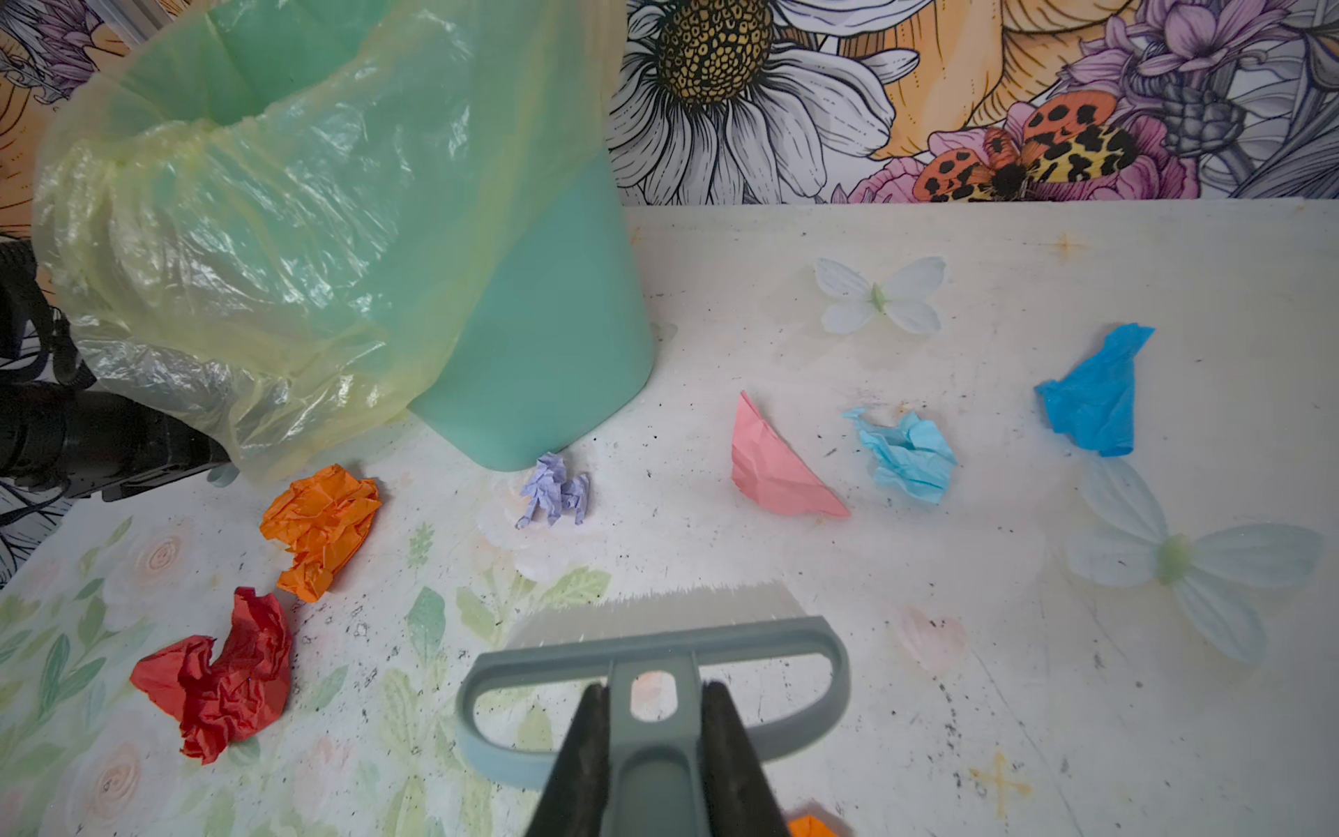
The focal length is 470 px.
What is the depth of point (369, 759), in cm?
31.0
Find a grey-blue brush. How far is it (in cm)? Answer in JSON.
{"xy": [616, 652], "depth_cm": 9.8}
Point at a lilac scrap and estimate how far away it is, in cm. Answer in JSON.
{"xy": [560, 495], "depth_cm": 34.8}
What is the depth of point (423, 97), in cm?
15.8
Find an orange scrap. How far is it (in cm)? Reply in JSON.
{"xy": [323, 513], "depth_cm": 39.2}
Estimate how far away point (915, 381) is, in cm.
34.7
